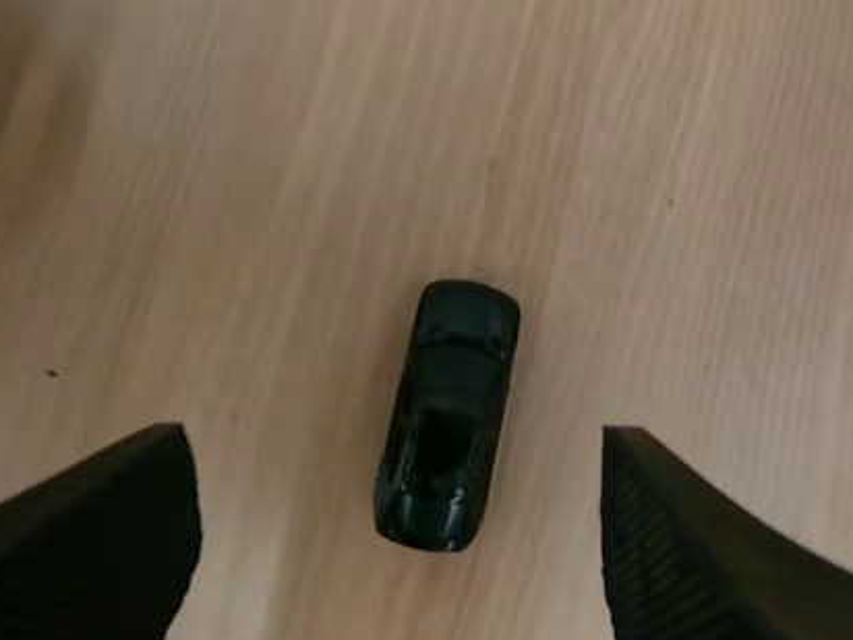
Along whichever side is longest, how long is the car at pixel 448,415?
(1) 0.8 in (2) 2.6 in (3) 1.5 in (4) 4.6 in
(2)
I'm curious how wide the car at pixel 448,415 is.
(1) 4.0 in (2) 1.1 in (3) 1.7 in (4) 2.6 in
(2)
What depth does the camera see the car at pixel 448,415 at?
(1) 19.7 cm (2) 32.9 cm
(1)
